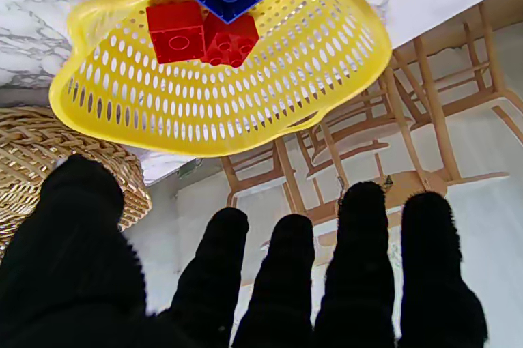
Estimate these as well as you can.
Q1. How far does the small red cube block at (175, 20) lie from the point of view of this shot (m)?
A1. 0.222 metres.

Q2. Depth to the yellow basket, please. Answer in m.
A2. 0.283 metres.

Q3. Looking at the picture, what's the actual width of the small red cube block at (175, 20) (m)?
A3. 0.032 metres.

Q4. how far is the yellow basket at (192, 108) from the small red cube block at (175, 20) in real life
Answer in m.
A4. 0.077 metres.

